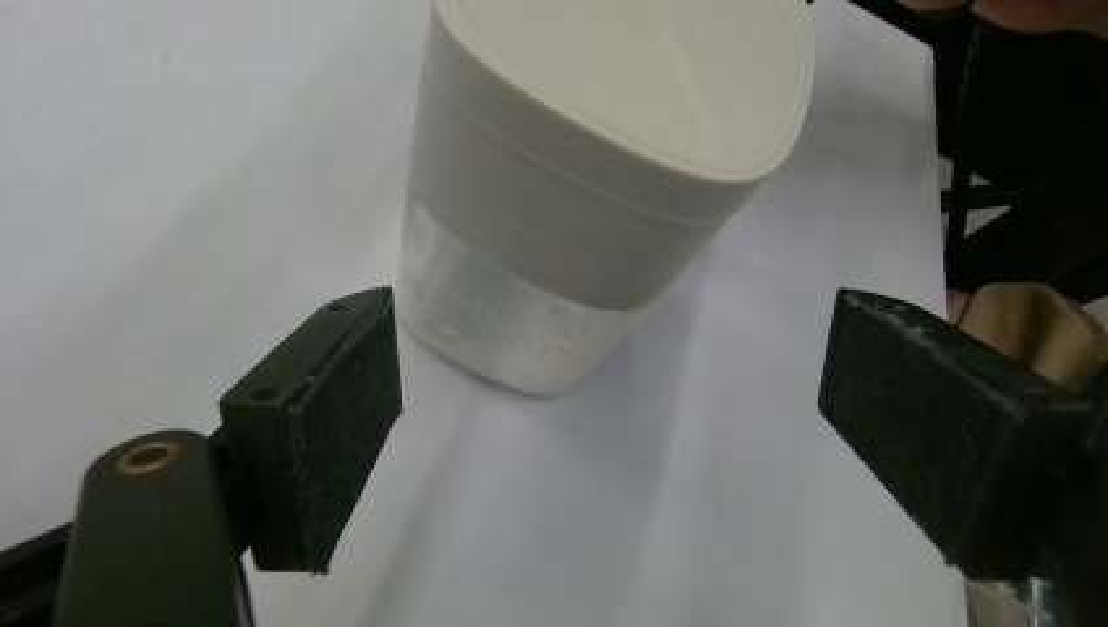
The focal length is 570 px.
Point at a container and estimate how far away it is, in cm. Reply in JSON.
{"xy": [610, 116], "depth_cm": 9.7}
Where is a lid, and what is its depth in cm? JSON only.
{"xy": [667, 79], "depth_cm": 10.6}
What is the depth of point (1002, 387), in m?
0.066
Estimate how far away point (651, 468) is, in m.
0.191
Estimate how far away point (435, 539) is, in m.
0.161
